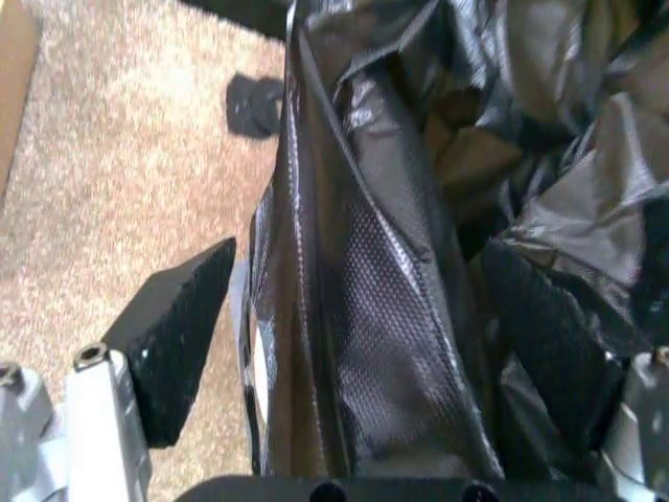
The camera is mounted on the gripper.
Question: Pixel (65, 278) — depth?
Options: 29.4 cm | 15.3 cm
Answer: 29.4 cm

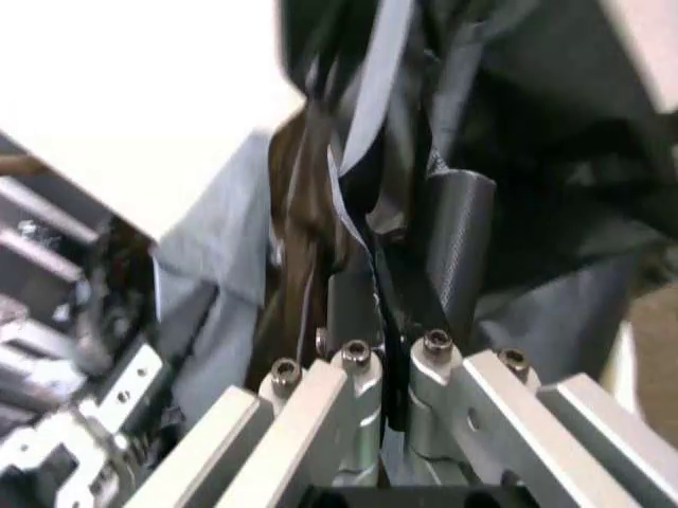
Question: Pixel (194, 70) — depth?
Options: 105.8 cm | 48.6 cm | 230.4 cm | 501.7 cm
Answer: 48.6 cm

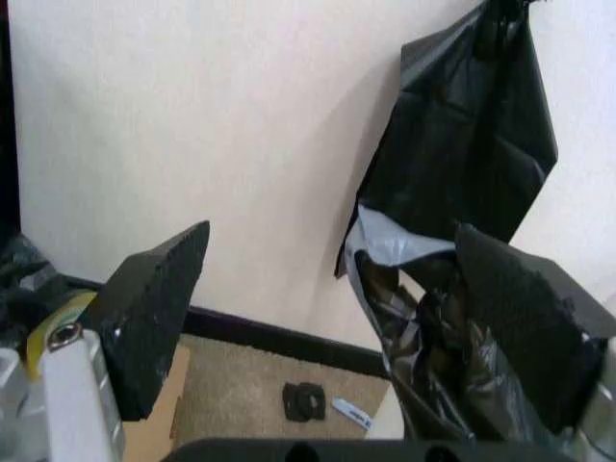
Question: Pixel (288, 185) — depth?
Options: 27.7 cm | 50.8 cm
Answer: 50.8 cm

